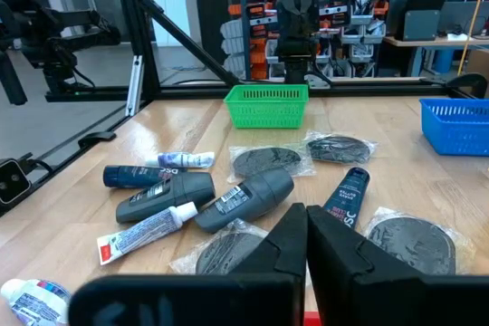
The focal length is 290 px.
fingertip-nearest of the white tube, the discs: white tube
